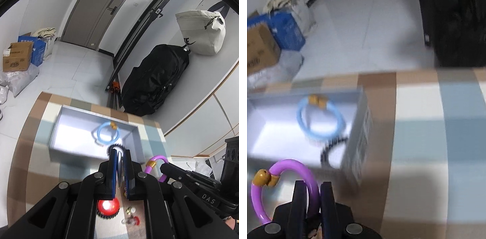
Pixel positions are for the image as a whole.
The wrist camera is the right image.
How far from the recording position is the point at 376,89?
12.34 inches

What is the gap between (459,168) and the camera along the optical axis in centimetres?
20.5

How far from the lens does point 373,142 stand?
0.25 meters

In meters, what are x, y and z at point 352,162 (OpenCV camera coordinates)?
(-0.012, 0.040, 0.190)

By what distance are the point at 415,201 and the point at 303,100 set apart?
179mm

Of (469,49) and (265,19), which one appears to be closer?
(469,49)

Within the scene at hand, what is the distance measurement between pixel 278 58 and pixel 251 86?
227 millimetres

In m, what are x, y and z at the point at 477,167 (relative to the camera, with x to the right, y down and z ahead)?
(0.124, 0.048, 0.200)

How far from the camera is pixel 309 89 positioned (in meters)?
0.35

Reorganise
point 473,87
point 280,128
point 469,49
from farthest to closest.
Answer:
1. point 469,49
2. point 280,128
3. point 473,87

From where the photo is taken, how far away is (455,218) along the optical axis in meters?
0.17

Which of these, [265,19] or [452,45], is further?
[265,19]

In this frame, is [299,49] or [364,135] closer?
[364,135]

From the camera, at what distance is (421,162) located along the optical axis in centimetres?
22.2

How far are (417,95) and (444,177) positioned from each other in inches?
4.94

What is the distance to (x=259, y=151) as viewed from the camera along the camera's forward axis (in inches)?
10.94

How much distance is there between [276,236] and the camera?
64mm

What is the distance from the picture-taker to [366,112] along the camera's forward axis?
23.1 cm

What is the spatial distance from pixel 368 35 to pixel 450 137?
3.921ft

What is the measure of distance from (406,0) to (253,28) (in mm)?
1289

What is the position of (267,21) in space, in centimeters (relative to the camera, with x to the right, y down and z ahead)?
(-57.0, -62.7, 107.6)

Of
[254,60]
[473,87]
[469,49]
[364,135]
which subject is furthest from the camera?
[254,60]

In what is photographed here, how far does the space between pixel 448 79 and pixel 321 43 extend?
48.79 inches
